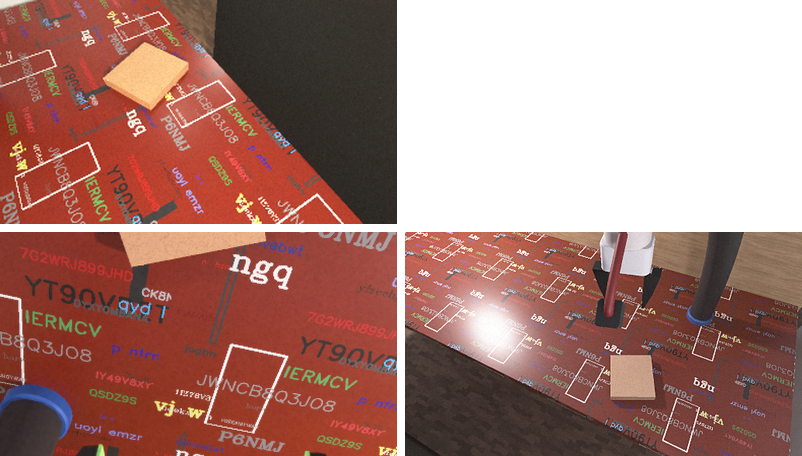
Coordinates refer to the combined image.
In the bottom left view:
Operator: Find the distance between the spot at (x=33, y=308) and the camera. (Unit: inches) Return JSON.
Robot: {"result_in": 18.9}
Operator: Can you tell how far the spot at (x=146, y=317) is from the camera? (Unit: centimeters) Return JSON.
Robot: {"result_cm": 47.7}
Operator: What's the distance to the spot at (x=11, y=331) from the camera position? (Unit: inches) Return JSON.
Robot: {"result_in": 19.7}
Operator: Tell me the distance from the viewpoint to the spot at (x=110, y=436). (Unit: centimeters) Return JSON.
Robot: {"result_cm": 59.5}
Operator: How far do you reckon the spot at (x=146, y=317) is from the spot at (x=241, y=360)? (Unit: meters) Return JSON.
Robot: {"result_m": 0.118}
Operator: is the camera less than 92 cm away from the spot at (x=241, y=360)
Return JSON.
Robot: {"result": true}
